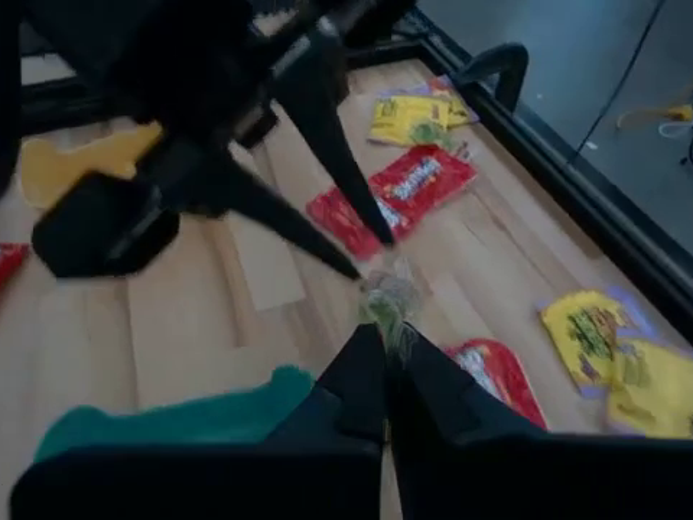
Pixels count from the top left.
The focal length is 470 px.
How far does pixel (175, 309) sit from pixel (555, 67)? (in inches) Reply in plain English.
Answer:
The distance separating pixel (555, 67) and pixel (175, 309) is roughly 93.7 inches.
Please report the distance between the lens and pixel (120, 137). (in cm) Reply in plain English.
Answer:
Pixel (120, 137) appears at a camera distance of 43.9 centimeters.
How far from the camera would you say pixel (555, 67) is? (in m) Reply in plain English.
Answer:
Pixel (555, 67) lies at roughly 2.242 meters from the camera.
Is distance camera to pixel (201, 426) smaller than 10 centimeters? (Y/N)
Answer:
N.
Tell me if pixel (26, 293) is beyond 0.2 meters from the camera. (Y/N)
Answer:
Y.
